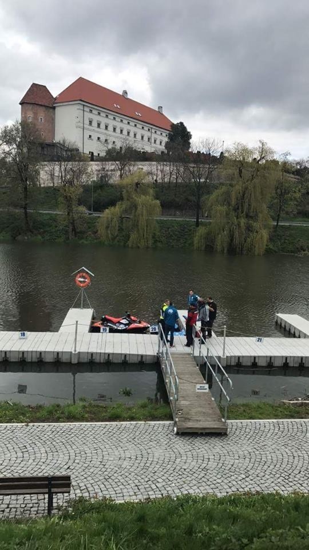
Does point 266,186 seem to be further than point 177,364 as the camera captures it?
Yes

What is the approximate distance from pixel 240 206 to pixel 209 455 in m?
41.1

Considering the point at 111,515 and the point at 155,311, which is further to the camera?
the point at 155,311

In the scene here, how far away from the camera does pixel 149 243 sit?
50.3 meters

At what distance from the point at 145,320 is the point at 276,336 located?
6188mm

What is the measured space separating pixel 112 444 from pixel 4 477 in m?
3.01

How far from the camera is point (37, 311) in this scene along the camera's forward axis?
20578 mm

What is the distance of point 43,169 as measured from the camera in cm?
6819

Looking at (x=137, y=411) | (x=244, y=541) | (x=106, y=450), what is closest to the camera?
(x=244, y=541)

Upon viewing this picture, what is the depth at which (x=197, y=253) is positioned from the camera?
45844 mm

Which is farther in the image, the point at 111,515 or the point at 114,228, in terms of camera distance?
the point at 114,228

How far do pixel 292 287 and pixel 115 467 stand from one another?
24788mm

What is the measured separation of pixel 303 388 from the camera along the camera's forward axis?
42.1ft

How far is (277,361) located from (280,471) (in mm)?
7489

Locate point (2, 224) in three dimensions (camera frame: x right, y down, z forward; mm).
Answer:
(-21077, -6999, 55188)

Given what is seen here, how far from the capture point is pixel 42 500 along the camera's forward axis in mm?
6176

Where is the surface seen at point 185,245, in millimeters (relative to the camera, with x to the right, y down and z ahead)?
(4001, -3852, 52188)

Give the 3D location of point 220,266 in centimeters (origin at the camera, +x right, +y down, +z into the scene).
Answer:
(592, -75, 3609)

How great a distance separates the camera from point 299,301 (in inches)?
1003

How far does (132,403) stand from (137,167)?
69147 millimetres

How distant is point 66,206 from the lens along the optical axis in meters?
54.7

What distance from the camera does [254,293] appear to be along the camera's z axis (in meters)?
26.6

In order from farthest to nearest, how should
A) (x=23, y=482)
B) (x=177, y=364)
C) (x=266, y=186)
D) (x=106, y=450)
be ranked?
1. (x=266, y=186)
2. (x=177, y=364)
3. (x=106, y=450)
4. (x=23, y=482)
